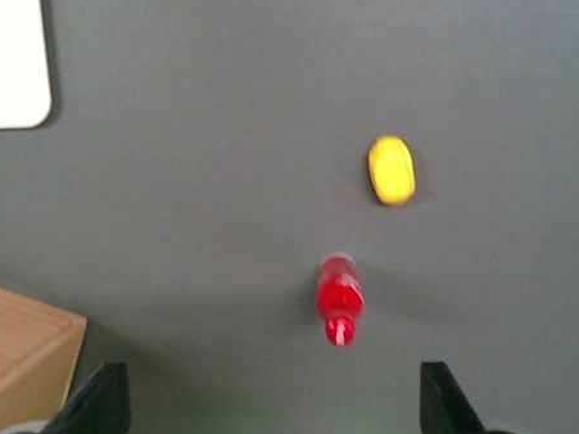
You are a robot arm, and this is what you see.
From this vantage point, how far off is the surface at (x=425, y=416)? No need to be exact.
5 inches
Please report the distance between the lens and the surface at (x=415, y=230). No need to be exact.
25 inches
is the camera less than 58 inches away from the surface at (x=534, y=69)
(yes/no)
Yes
depth from camera for the surface at (x=17, y=349)
No need to be exact.
22 inches
How far away does the surface at (x=519, y=68) sit from the point where this was shot? No need to be exact.
23 inches
